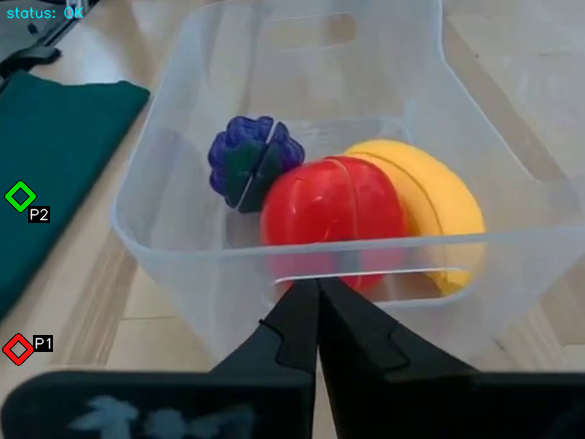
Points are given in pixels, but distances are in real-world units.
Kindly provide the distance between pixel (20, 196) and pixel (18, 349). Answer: about 101 mm
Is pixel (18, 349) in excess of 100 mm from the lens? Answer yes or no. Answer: yes
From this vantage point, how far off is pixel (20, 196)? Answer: about 230 mm
